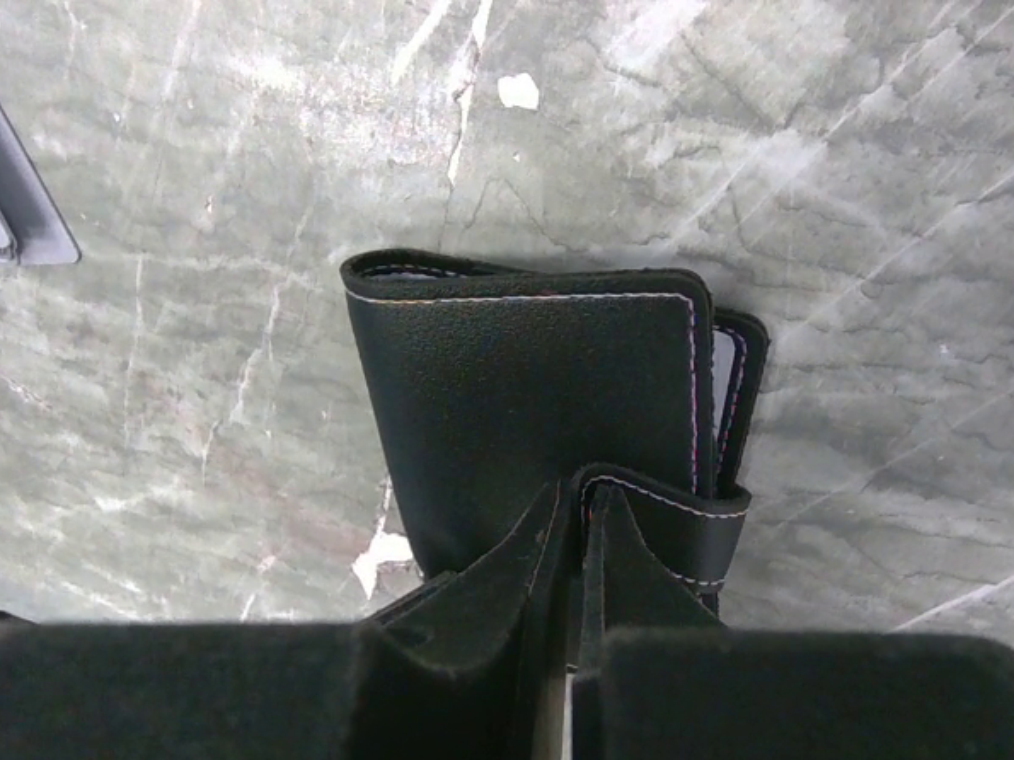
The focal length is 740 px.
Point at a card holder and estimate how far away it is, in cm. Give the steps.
Pixel: (546, 379)
Endpoints: (373, 409), (746, 436)
Span in pixels = √((746 - 373)² + (436 - 409)²) = 374 px
Actual span ≈ 7.5 cm
Depth = focal length × actual span / span in pixels = 740 × 7.5 / 374 = 14.8 cm
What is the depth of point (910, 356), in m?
0.134
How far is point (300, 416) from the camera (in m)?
0.179
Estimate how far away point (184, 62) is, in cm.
13.3
